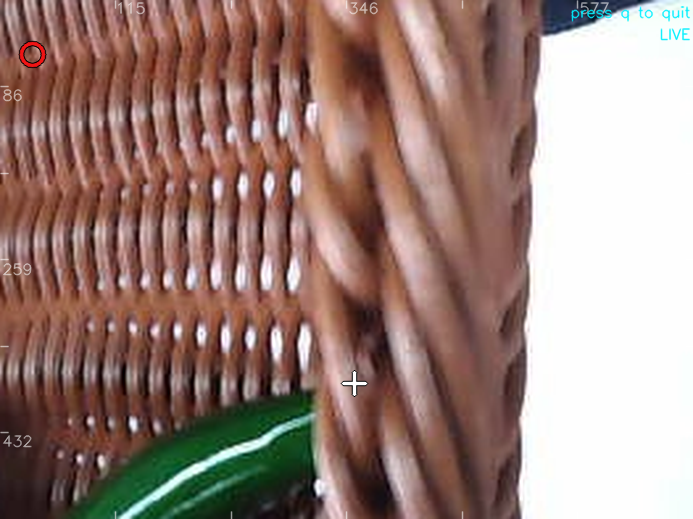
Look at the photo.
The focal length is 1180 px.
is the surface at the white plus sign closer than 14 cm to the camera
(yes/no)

Yes

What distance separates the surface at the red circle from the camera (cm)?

21.9 cm

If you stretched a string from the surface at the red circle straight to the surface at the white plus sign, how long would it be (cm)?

14.2 cm

